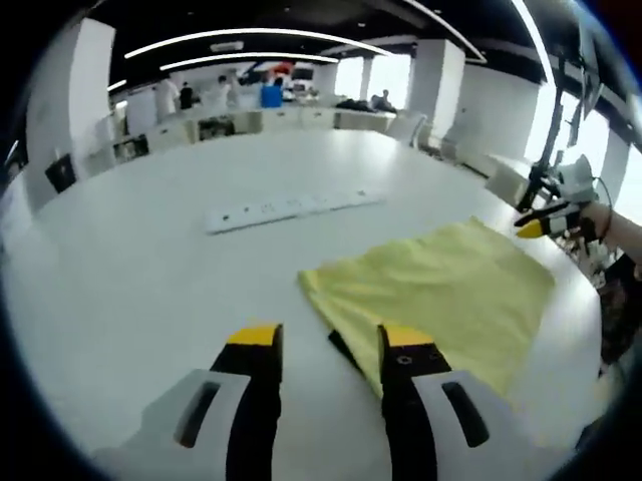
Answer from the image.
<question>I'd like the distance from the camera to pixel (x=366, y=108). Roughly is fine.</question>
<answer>Approximately 226 centimetres.</answer>
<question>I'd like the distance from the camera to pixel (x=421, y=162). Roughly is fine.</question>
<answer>Approximately 61 centimetres.</answer>
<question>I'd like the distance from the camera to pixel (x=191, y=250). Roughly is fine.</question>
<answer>Approximately 22 centimetres.</answer>
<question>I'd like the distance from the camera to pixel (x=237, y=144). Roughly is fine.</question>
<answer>Approximately 58 centimetres.</answer>
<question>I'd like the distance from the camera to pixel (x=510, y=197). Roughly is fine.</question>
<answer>Approximately 166 centimetres.</answer>
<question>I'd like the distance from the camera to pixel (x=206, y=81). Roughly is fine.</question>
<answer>Approximately 417 centimetres.</answer>
